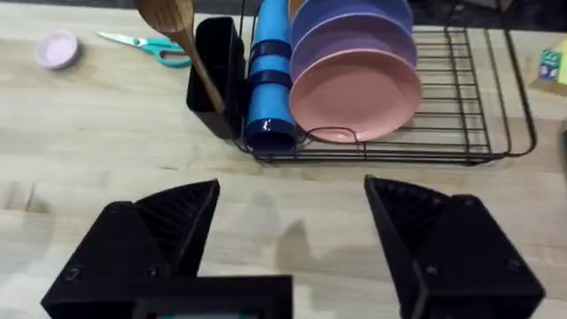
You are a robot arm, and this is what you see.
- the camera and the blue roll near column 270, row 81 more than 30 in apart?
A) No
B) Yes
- A
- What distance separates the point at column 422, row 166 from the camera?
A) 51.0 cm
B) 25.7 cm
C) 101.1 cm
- A
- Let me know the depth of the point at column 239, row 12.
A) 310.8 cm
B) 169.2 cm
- B
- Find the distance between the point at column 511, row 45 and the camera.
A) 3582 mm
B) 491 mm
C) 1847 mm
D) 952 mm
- B
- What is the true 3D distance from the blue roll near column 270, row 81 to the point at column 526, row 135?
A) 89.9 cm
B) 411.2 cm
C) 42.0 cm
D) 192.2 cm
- C
